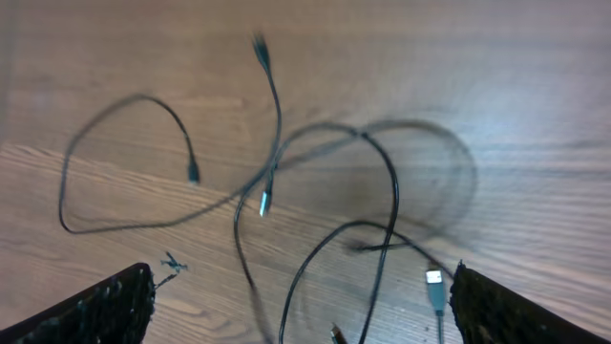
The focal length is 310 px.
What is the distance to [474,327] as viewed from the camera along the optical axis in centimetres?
8.4

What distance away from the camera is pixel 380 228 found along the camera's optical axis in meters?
0.341

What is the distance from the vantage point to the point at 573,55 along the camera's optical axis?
287 millimetres

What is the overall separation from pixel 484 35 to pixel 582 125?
12.4 centimetres

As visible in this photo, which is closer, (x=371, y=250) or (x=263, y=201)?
(x=371, y=250)

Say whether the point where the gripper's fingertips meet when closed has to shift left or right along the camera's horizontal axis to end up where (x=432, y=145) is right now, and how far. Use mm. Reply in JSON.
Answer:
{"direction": "right", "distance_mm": 134}

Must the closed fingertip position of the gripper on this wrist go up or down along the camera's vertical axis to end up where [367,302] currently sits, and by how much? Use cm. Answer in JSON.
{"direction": "down", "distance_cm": 11.1}

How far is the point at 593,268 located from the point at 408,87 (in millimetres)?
241

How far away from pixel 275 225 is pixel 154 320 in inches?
9.35

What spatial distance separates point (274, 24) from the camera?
0.382m

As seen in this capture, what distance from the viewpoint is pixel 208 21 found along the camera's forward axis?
1.352ft

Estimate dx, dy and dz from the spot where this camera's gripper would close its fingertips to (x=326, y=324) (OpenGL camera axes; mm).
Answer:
(24, -143, -264)

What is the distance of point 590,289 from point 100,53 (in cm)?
67.3

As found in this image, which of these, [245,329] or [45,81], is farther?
[45,81]

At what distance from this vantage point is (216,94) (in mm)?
408

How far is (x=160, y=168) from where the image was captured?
1.427 feet

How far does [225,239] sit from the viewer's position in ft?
1.318

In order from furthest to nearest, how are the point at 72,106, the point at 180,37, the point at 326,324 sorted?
the point at 72,106 → the point at 180,37 → the point at 326,324

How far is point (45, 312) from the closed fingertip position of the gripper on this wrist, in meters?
0.062

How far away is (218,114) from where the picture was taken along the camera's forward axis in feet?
1.333

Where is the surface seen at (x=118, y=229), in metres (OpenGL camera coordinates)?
(-0.280, -0.085, -0.459)

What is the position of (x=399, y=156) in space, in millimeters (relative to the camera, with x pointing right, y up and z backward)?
(100, 18, -335)

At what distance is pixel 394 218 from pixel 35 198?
1.905ft

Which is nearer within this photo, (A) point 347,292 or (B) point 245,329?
(A) point 347,292

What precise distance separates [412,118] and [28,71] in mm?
630

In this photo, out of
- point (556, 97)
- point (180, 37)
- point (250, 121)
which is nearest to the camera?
point (556, 97)

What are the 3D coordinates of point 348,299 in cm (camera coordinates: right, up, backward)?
(4.8, -14.4, -35.1)
